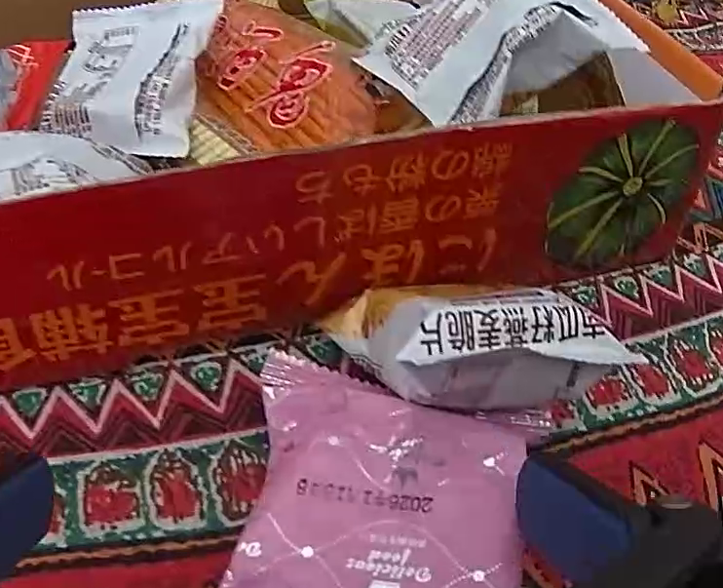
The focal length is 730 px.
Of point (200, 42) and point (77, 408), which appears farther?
point (200, 42)

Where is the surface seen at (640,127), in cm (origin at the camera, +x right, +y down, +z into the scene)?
(8.1, -4.7, 19.4)

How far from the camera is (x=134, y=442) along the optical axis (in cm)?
18.5

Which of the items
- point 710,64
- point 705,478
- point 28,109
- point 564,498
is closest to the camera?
point 564,498

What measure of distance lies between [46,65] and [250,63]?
7.8 centimetres

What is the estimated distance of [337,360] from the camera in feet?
0.686

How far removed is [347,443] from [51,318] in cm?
8.2

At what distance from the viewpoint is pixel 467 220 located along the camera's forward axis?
199mm

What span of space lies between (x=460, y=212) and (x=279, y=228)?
50mm

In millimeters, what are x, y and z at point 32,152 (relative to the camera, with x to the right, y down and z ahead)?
(-90, -39, 184)

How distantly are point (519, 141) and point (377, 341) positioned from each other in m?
0.063

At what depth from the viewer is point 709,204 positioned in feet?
0.916

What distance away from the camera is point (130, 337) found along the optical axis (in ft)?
0.620

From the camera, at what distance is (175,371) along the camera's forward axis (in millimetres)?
203

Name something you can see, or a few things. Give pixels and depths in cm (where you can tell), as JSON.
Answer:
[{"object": "red box", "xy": [141, 301], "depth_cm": 18.0}, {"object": "pink pack", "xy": [374, 528]}, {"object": "orange pack", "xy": [285, 88], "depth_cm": 23.8}]

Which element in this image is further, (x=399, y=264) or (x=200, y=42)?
(x=200, y=42)

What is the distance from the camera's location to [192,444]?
0.187 m

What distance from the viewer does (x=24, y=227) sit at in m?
0.151
